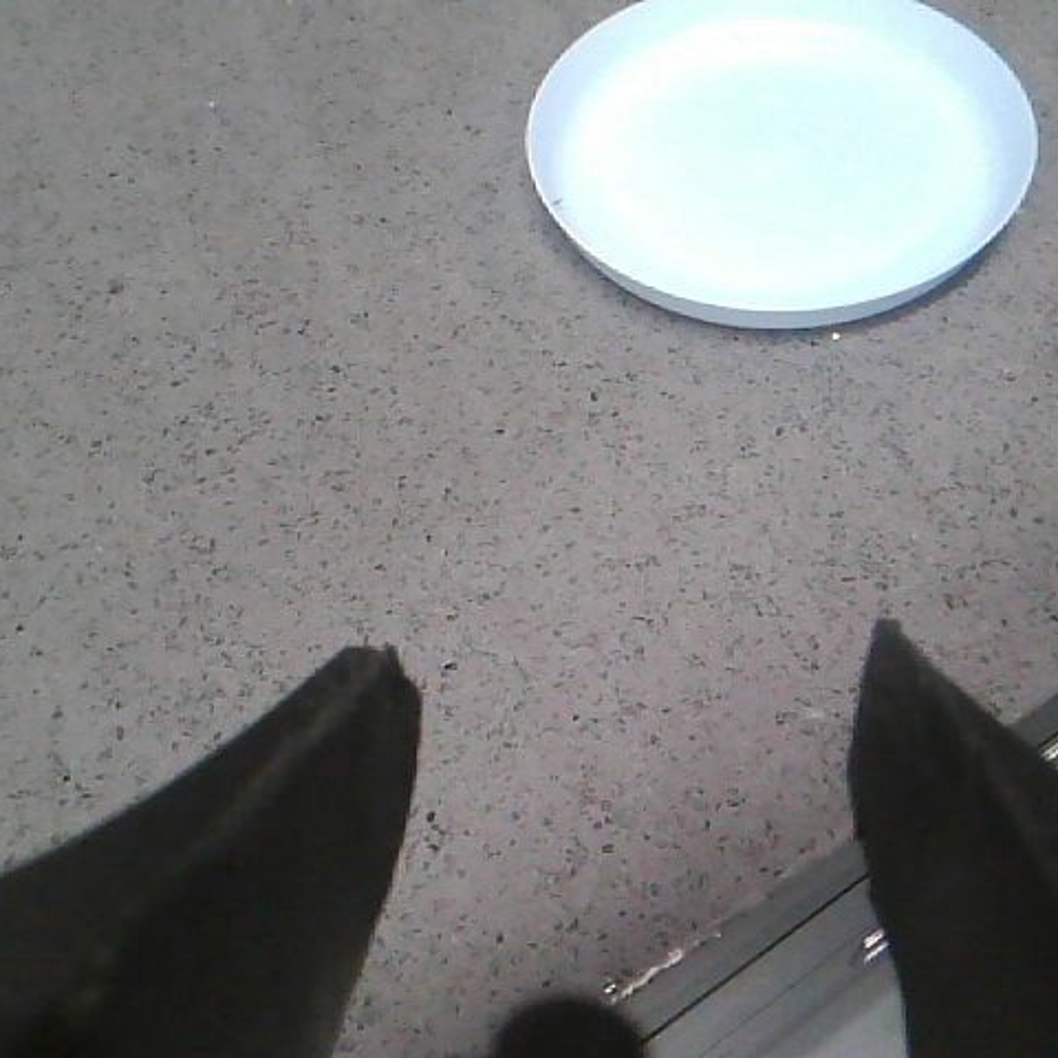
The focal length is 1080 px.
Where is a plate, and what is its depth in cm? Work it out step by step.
Pixel: (761, 164)
Edges: (530, 164), (1034, 164)
Size in pixels = 1034 - 530 = 504 px
Actual size ≈ 17.9 cm
Distance = focal length * actual size / size in pixels = 1080 * 17.9 / 504 = 38.4 cm
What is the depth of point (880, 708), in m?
0.114
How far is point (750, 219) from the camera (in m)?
0.392
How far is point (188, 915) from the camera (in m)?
0.074
